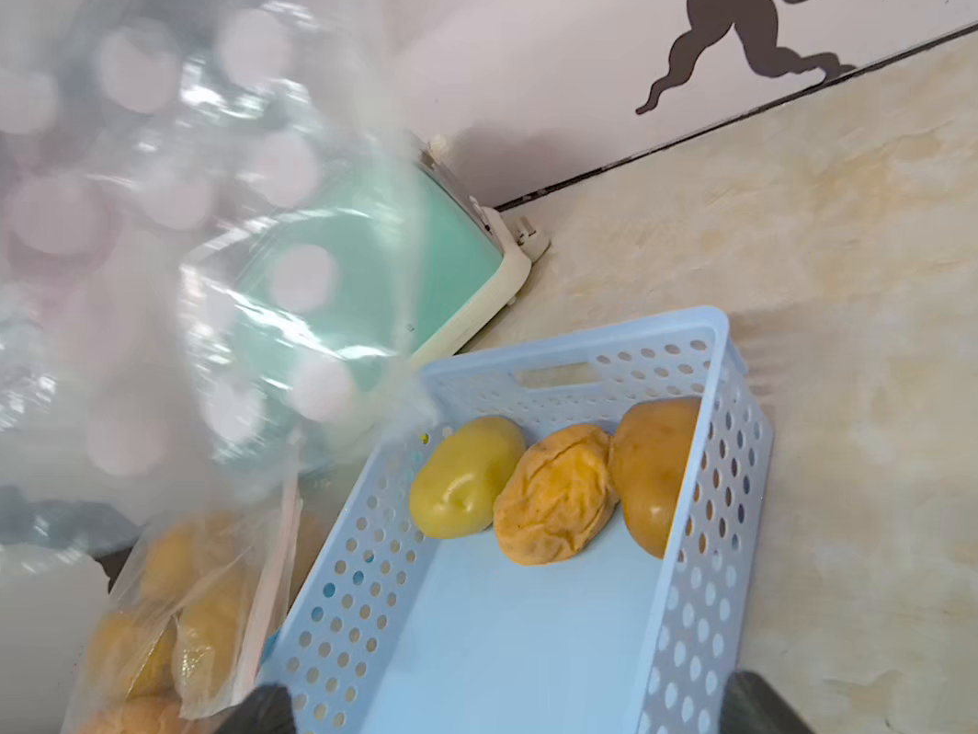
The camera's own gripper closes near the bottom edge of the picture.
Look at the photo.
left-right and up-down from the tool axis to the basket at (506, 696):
2 mm to the left, 222 mm down
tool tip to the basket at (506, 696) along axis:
169 mm
